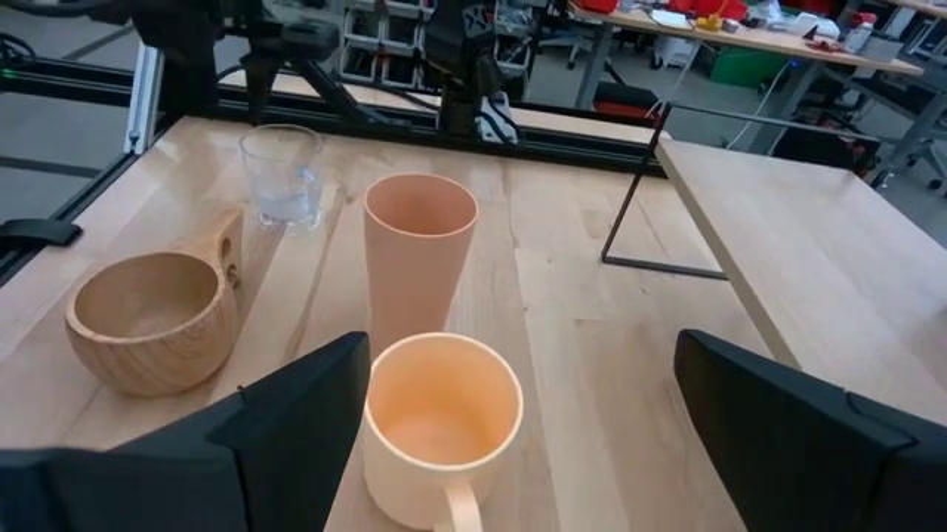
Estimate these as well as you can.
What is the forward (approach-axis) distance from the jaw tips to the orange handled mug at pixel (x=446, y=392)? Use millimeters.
164 millimeters

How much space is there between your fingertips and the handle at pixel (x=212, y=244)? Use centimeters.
31.9 centimeters

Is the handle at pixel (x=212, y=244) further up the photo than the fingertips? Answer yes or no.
Yes

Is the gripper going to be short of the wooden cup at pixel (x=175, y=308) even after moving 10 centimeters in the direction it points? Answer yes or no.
Yes

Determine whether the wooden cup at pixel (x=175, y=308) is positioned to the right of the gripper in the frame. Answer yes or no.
No

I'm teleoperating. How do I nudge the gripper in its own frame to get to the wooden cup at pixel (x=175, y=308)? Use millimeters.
Left: 237 millimeters, then down: 97 millimeters, then forward: 226 millimeters

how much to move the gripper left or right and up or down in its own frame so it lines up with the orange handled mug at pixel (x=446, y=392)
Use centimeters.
Left: 3.0 centimeters, then down: 12.6 centimeters

